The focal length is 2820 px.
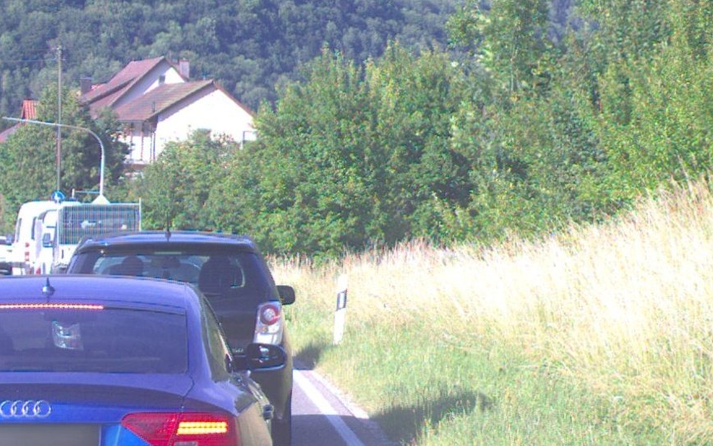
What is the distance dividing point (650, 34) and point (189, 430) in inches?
1388

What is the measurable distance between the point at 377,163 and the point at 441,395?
52902 mm

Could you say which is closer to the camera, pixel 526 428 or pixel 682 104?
pixel 526 428

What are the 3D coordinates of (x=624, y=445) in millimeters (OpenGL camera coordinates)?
(1677, -1383, -17608)

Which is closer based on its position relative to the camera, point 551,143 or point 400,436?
point 400,436

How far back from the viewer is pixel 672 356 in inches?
864

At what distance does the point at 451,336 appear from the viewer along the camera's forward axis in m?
34.3

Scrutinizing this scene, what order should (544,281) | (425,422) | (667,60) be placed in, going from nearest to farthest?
(425,422)
(544,281)
(667,60)

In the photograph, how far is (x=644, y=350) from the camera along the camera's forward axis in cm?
2288

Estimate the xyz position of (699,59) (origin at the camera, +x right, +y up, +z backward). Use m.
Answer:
(4.69, 2.22, -38.56)

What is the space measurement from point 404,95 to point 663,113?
120 ft

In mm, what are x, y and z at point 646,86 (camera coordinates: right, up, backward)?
(4477, 2078, -43450)

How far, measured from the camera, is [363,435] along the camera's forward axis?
22431mm

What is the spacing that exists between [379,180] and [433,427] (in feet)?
186

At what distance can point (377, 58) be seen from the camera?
7920 cm

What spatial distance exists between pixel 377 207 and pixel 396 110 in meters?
2.75

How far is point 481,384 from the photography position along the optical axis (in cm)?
2566

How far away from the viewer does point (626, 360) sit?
918 inches

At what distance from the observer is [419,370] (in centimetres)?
2880

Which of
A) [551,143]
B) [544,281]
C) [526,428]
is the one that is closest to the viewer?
[526,428]

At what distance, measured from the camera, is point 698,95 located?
38.5 metres

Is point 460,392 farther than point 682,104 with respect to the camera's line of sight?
No

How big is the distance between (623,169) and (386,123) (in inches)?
1348
